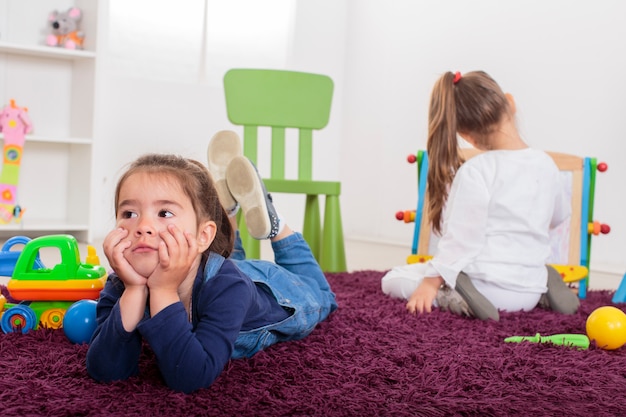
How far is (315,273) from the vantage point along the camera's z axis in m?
1.33

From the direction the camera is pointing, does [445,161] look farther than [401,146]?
No

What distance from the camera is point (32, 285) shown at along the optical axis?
1148 millimetres

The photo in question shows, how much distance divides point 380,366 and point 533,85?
209cm

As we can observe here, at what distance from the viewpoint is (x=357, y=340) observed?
3.90 ft

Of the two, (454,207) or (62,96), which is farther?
(62,96)

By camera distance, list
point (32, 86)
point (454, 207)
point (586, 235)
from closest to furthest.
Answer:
point (454, 207), point (586, 235), point (32, 86)

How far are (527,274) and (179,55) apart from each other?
2329 millimetres

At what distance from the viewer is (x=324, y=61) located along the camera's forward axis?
3.88 metres

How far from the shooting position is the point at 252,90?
2465mm

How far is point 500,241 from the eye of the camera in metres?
1.54

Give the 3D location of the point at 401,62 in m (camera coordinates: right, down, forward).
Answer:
(0.44, -0.73, 3.55)

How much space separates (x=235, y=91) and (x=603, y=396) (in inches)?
69.9

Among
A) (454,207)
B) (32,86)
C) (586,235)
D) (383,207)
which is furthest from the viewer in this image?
(383,207)

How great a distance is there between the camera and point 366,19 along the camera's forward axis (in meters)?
3.81

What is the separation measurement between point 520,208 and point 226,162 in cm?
64

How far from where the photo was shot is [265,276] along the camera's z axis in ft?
3.84

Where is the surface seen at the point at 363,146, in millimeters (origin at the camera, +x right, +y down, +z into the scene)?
(271, -332, 3803)

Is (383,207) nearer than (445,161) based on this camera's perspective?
No

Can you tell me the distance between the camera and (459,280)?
1.51 meters

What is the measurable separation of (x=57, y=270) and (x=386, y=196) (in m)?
2.58

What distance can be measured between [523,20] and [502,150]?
1.50 meters

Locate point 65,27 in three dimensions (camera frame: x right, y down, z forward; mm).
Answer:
(-1016, -743, 2914)
